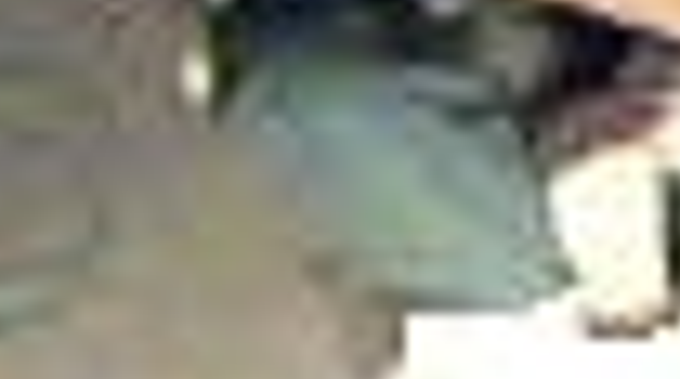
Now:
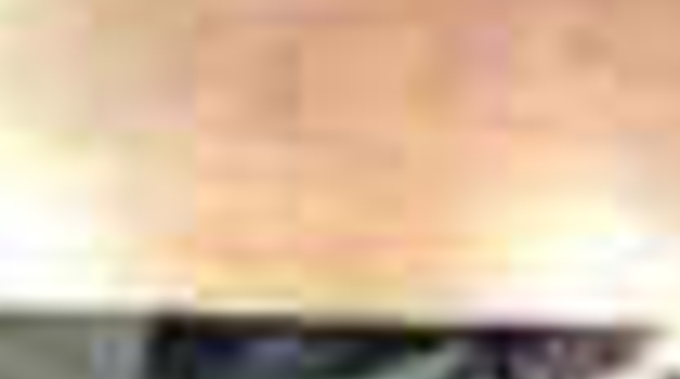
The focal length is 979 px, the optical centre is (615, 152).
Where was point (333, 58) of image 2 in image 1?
out of view
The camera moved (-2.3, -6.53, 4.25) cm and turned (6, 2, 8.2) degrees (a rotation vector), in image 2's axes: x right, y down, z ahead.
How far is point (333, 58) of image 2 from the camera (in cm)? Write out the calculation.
In image 1: out of view, so can't triangulate
Estimated depth ≈ 22.1 cm
